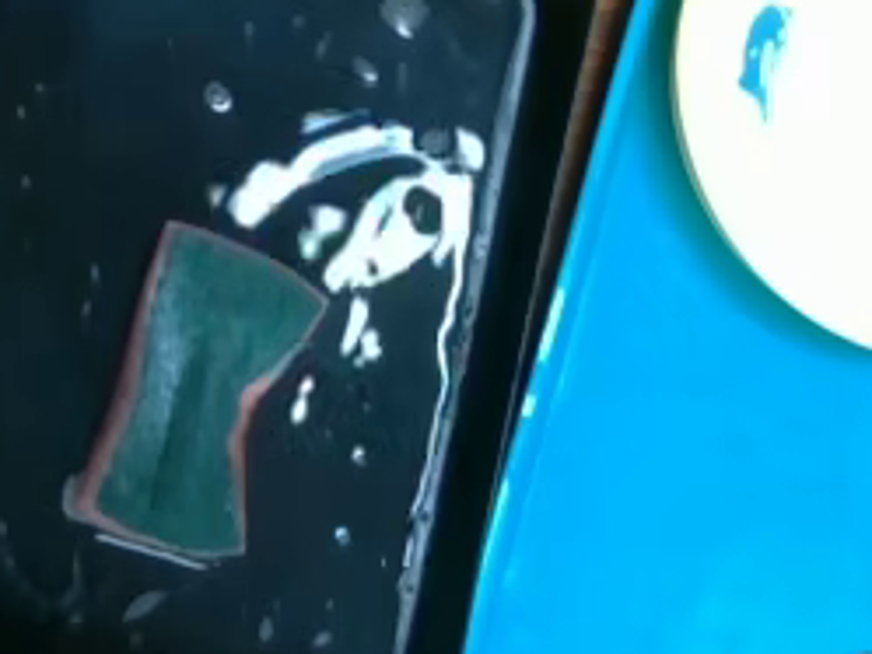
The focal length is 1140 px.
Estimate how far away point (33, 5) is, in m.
0.353
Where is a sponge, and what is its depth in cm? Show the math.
Pixel: (194, 386)
Edge pixels: (146, 546), (252, 250)
Size in pixels = √((252 − 146)² + (546 − 250)²) = 314 px
Physical size ≈ 9.8 cm
Distance from the camera = focal length × physical size ÷ size in pixels = 1140 × 9.8 ÷ 314 = 35.6 cm
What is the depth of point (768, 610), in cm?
38.7
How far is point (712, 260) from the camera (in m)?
0.391
